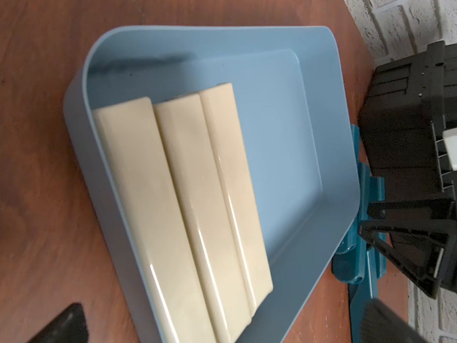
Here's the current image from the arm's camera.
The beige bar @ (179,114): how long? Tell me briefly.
A ruler laid along the beige bar @ (179,114) would read about 13.1 cm.
